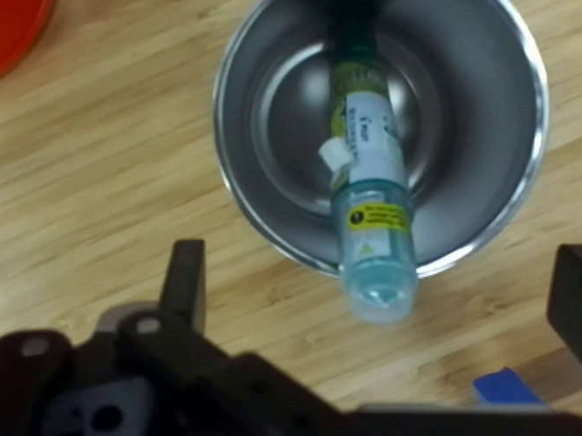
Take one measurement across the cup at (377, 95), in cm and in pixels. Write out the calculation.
Real size ≈ 8.5 cm
Opposite edges: (214, 95), (547, 97)
Size in pixels = √((547 − 214)² + (97 − 95)²) = 333 px
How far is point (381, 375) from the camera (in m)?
0.268
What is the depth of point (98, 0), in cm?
26.2
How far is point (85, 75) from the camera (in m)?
0.265
